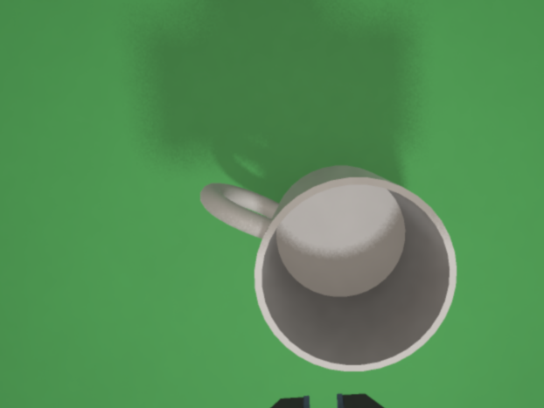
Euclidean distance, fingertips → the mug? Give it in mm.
153mm
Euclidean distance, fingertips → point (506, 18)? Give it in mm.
235mm
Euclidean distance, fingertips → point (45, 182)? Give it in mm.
227mm
